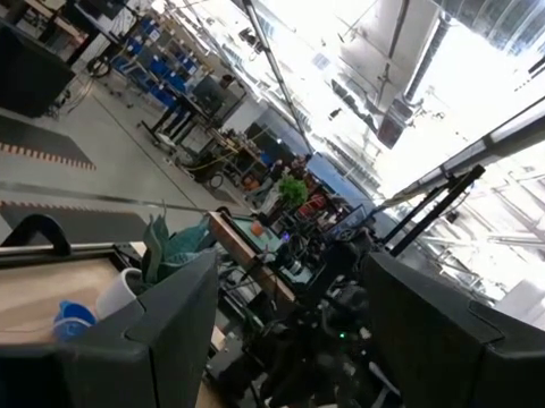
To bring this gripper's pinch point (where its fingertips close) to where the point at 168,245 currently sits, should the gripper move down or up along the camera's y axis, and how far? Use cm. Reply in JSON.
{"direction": "down", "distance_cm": 5.0}

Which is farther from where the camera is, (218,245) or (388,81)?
(388,81)

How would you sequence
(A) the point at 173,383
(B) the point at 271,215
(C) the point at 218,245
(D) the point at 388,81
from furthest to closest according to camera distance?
(D) the point at 388,81 > (B) the point at 271,215 > (C) the point at 218,245 > (A) the point at 173,383

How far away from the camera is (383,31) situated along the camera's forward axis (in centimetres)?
362.5

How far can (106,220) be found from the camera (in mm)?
2796

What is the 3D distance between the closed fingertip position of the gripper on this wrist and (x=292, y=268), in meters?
1.846

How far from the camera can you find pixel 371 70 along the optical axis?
4.425m

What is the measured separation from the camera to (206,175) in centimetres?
552.8

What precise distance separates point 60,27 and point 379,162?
4005 millimetres

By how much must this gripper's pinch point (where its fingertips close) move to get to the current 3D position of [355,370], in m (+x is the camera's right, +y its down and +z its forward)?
(0.101, 0.195, 0.365)

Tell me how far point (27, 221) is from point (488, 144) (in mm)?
2528

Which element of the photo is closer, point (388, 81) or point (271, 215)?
point (271, 215)

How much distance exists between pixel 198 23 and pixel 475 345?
583.7cm

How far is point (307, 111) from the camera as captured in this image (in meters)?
5.267

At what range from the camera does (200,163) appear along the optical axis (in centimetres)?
550.3

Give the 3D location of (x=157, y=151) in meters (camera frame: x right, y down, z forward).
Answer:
(-1.682, -0.769, 5.325)

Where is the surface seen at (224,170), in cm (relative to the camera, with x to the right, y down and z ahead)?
(-73.1, -50.3, 554.4)

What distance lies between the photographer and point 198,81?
529.9 cm

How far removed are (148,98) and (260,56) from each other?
1.790 meters

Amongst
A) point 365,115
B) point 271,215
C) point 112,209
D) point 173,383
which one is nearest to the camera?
point 173,383

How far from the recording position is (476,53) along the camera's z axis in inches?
107.61

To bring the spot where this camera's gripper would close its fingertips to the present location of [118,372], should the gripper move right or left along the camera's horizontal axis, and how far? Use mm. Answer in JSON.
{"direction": "left", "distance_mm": 26}

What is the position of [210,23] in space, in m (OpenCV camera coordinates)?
(-0.878, -2.560, 5.181)

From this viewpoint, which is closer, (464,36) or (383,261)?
(383,261)

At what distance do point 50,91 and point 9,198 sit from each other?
4.824 ft

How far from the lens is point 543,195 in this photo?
11.708ft

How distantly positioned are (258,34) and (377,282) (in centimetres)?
555.4
